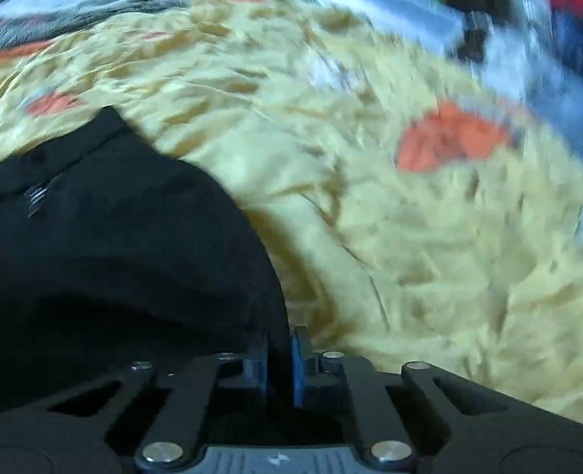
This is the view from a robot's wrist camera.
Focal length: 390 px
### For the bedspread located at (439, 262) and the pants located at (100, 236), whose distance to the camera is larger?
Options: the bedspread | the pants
the bedspread

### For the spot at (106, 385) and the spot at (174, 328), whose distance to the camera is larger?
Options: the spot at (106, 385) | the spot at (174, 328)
the spot at (174, 328)

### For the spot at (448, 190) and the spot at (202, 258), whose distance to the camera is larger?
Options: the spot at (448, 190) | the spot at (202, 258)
the spot at (448, 190)

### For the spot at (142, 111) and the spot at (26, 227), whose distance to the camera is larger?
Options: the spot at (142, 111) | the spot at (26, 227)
the spot at (142, 111)

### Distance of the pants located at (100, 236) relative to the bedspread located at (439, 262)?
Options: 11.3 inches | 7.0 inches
7.0 inches

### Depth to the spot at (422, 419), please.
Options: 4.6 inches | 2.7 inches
2.7 inches

